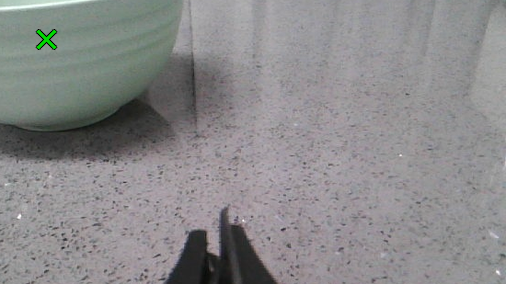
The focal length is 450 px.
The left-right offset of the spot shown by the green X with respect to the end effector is 8.5 centimeters to the left.
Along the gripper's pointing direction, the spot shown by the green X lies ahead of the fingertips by 13.2 centimeters.
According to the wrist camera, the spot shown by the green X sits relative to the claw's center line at 3.8 centimeters up.
